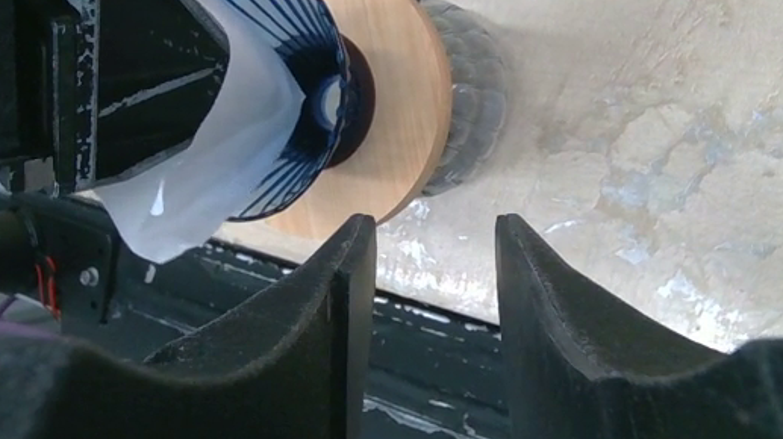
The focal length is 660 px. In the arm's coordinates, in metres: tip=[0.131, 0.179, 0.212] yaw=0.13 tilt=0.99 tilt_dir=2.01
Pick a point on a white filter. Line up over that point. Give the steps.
White filter: at (167, 206)
Going straight down, the gripper lands at: (609, 199)
Gap right in the picture ≈ -0.104 m
Gap up in the picture ≈ 0.001 m
Picture right, in the arm's axes = (cos(yaw), sin(yaw)) = (cos(0.13), sin(0.13)) = (0.992, 0.130)
Picture up, in the arm's axes = (-sin(yaw), cos(yaw)) = (-0.130, 0.992)
Move = gap right · picture right + gap up · picture up = -0.104 · (0.992, 0.130) + 0.001 · (-0.130, 0.992) = (-0.103, -0.013) m
New position = tip + move = (0.131, 0.179) + (-0.103, -0.013) = (0.028, 0.166) m
Length of the move = √((-0.103)² + (-0.013)²) = 0.104 m
Lined up before moving (within 0.02 m)? 0.104 ≥ 0.02, so no
